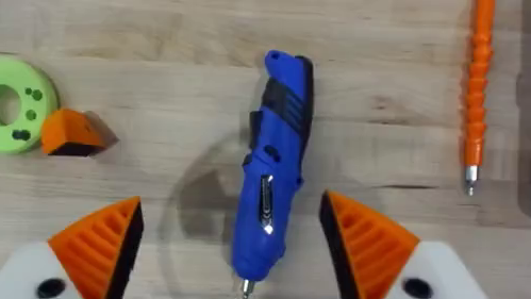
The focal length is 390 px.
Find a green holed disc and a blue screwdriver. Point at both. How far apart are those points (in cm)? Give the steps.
Green holed disc: at (1, 73), depth ≈ 35.5 cm
Blue screwdriver: at (283, 116), depth ≈ 33.8 cm
Difference across the image ≈ 25.8 cm
Depth difference = 35.5 − 33.8 = 1.7 cm
Straight-line distance = √(difference across the image² + depth difference²) = √(25.8² + 1.7²) = 25.9 cm
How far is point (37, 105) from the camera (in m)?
0.358
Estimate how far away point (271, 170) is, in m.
0.337
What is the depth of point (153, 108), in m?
0.376
